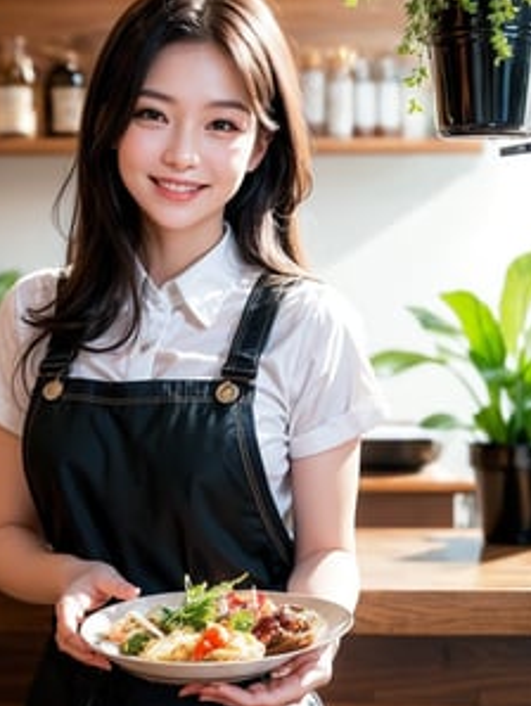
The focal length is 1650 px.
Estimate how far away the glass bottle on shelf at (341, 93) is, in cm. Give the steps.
Edges: (341, 47), (341, 140)
Actual size ≈ 26.0 cm
Size in the image = 140 - 47 = 93 px
Depth = focal length × actual size / size in the image = 1650 × 26.0 / 93 = 461.3 cm
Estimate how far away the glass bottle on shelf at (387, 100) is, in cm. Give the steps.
Edges: (387, 55), (389, 135)
Actual size ≈ 22.5 cm
Size in the image = √((389 - 387)² + (135 - 55)²) = 80 px
Depth = focal length × actual size / size in the image = 1650 × 22.5 / 80 = 464.1 cm
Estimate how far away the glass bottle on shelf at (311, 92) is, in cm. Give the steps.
Edges: (313, 49), (313, 135)
Actual size ≈ 24.0 cm
Size in the image = 135 - 49 = 86 px
Depth = focal length × actual size / size in the image = 1650 × 24.0 / 86 = 460.5 cm
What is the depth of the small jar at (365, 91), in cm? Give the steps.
Edges: (364, 57), (363, 135)
Actual size ≈ 21.9 cm
Size in the image = √((364 - 363)² + (135 - 57)²) = 78 px
Depth = focal length × actual size / size in the image = 1650 × 21.9 / 78 = 463.3 cm
